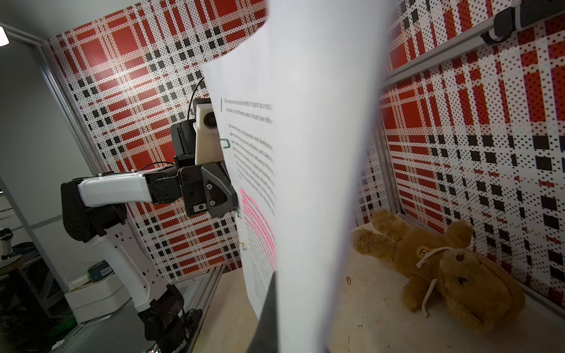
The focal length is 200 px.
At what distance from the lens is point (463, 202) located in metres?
0.50

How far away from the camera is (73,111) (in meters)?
0.70

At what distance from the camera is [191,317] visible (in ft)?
1.89

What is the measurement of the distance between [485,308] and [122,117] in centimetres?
107.5

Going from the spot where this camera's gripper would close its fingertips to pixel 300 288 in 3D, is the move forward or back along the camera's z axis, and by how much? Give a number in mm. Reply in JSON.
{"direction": "back", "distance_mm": 27}

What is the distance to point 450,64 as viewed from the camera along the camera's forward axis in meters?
0.41

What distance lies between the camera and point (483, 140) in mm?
397

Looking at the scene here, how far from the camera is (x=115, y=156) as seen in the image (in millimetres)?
741

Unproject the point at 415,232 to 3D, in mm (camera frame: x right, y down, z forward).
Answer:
(319, 133, 480)

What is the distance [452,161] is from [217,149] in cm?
55.1

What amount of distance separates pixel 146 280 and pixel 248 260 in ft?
1.31

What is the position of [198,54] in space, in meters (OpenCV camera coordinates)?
(-0.298, -0.386, 0.686)

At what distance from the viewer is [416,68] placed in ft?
1.50

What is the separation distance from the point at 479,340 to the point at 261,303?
406 mm

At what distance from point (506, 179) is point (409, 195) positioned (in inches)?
13.46

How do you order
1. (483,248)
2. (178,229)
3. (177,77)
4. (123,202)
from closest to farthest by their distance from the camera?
(123,202) → (483,248) → (177,77) → (178,229)

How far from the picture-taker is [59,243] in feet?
2.68

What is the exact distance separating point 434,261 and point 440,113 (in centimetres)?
31.6

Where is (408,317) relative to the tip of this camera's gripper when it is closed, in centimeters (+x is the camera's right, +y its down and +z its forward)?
(25.3, 22.4, 30.8)

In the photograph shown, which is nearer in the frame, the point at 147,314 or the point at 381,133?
the point at 147,314

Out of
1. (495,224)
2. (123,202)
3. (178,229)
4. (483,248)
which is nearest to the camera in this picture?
(123,202)

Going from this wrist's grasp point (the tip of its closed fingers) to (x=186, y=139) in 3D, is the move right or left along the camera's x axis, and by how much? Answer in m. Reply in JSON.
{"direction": "left", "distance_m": 0.164}

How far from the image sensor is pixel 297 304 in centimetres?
6.7

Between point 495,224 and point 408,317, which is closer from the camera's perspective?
point 408,317

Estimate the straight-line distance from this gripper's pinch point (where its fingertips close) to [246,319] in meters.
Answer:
0.55

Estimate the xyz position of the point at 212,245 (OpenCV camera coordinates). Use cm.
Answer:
(-29.5, 27.7, 81.4)

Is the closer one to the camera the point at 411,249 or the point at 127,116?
the point at 411,249
